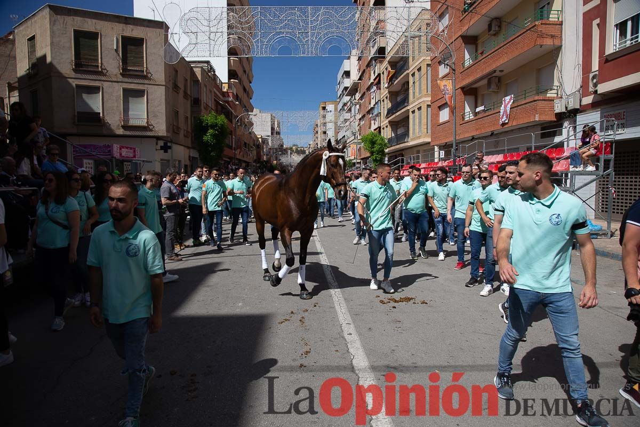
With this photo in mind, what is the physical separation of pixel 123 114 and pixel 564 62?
25.9 meters

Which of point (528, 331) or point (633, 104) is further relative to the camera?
point (633, 104)

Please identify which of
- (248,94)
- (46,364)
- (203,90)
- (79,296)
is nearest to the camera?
(46,364)

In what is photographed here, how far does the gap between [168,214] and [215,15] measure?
1017 cm

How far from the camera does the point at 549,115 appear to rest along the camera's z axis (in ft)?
58.6

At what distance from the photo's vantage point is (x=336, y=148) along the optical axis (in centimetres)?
584

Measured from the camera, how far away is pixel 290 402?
3.16 metres

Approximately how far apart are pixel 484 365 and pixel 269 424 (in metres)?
2.06

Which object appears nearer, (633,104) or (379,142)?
(633,104)

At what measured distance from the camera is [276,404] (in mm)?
3115

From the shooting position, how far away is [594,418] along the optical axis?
9.08 ft

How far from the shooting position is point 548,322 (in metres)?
4.91

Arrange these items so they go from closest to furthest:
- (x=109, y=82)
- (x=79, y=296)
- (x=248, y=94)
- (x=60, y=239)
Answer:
(x=60, y=239) → (x=79, y=296) → (x=109, y=82) → (x=248, y=94)

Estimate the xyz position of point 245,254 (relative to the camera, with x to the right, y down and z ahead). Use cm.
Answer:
(-181, 99, 984)

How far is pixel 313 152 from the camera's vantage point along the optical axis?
616 cm

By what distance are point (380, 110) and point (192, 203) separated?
3958 cm

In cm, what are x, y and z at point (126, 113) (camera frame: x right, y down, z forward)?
(-1323, -682, 2753)

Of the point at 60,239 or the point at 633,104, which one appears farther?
the point at 633,104

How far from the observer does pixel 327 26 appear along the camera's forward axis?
1573 centimetres

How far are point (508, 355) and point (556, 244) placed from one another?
3.16 feet

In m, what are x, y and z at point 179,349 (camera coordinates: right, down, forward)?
(-1.45, 1.41, 4.16)

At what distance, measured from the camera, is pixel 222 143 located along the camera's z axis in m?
38.0

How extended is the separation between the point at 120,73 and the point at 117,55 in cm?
123
